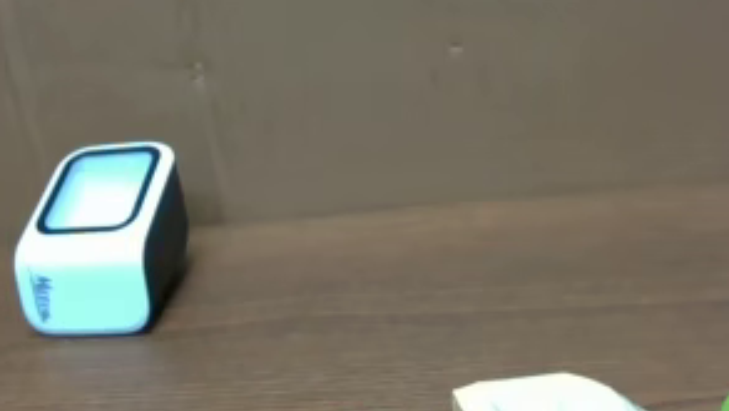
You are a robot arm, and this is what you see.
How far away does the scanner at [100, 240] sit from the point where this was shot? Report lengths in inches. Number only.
19.5
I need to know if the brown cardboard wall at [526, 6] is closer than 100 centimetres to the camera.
yes
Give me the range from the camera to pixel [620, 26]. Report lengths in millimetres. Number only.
582
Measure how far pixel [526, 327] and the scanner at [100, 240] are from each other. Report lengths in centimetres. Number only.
26.3
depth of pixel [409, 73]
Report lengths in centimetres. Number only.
60.3
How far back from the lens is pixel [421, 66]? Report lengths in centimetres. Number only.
60.1
